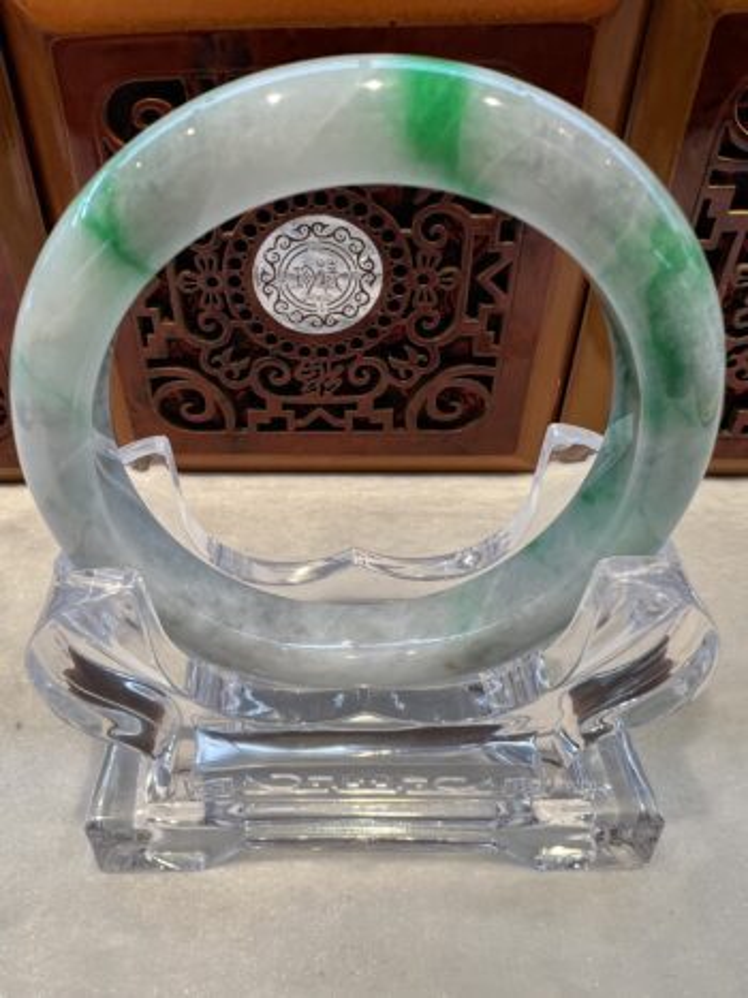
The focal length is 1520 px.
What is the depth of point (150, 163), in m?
0.154
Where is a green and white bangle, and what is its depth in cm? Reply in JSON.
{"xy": [417, 152], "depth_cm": 15.4}
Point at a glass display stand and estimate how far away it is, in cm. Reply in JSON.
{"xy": [375, 740], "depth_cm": 18.5}
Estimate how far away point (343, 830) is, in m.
0.183
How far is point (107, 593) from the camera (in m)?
0.169
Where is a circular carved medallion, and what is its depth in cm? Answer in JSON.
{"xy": [317, 274], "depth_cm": 22.2}
